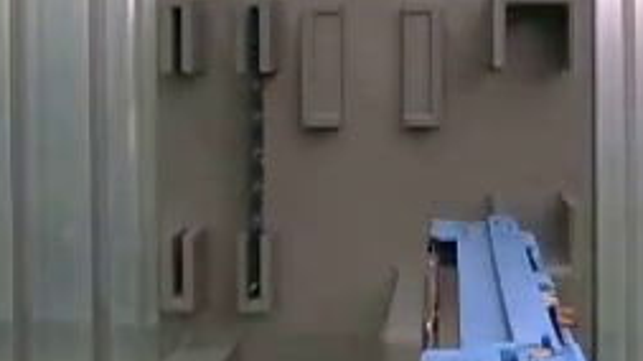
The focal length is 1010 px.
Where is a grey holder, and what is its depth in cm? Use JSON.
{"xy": [425, 95], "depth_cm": 46.8}
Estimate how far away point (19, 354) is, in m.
0.490
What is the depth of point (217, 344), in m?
0.474
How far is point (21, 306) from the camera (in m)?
0.490
